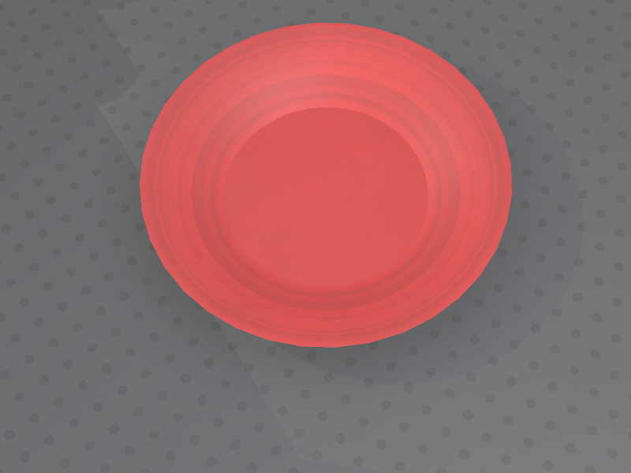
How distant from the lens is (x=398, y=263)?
23.55 inches

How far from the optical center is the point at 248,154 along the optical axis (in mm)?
628

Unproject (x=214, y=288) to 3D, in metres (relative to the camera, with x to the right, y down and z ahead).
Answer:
(-0.047, 0.024, 0.579)

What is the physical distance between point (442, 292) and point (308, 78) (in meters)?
0.141

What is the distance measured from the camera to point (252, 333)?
0.563 meters

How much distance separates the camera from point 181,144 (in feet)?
2.023

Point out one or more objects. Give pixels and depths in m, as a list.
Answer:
- plate (326,184): 0.619 m

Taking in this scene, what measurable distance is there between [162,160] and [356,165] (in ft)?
0.316

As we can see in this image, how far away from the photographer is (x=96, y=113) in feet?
2.117

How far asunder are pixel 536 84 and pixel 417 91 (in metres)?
0.066

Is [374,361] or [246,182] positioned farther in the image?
[246,182]

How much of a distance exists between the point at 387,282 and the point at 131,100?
6.70 inches

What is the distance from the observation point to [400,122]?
0.632 m

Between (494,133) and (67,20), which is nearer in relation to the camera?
(494,133)

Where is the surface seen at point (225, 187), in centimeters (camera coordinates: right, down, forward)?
(-4.5, -2.5, 62.0)

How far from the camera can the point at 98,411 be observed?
572mm

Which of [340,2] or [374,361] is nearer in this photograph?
[374,361]

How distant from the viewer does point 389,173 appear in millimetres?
621
